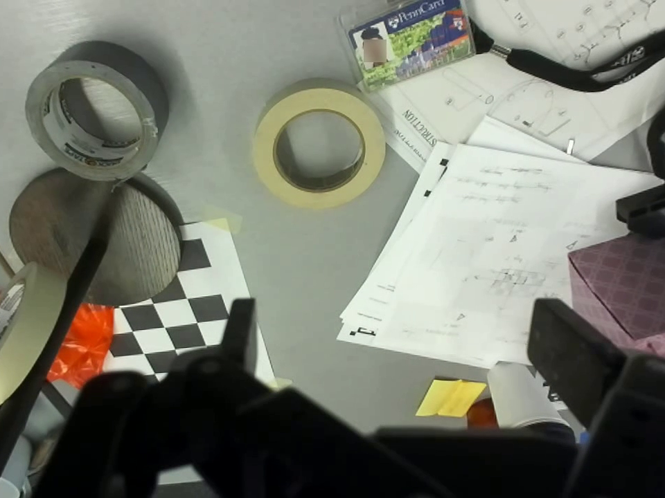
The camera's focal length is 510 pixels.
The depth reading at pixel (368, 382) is 69.4 cm.
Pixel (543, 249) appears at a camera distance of 57.1 cm.
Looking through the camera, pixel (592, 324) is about 53.6 cm away.
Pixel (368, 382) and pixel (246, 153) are 37.2 cm apart.
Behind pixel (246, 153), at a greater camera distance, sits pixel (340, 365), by 19.5 cm.
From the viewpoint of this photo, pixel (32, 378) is 36.2 cm away.
